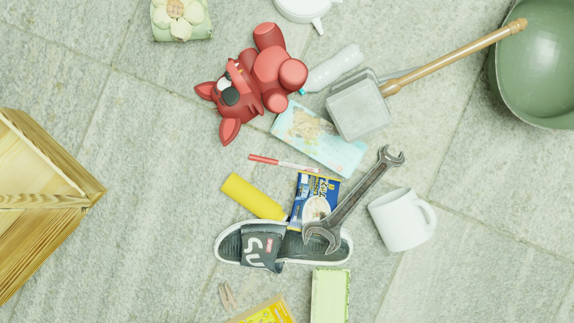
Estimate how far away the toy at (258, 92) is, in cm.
74.5
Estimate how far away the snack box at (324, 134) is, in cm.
78.0
